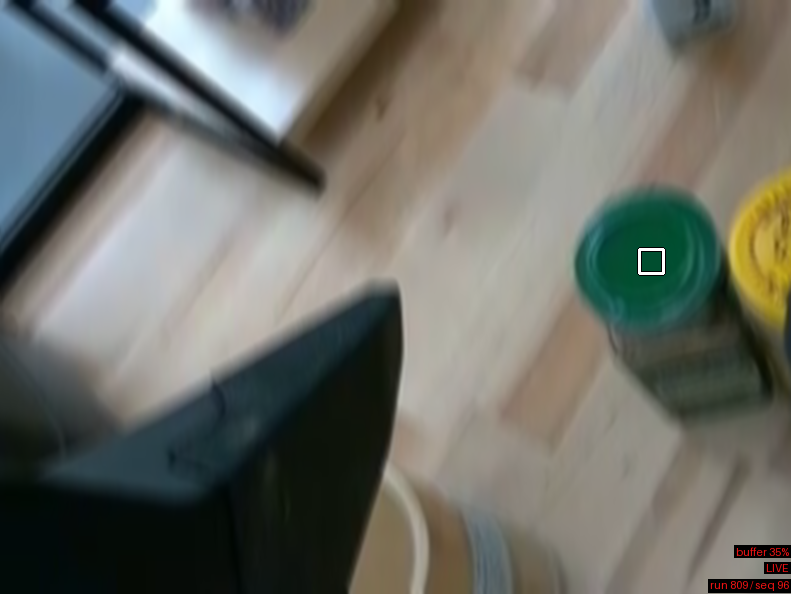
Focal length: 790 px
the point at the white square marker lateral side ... Right.
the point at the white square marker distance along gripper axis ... 113 mm.
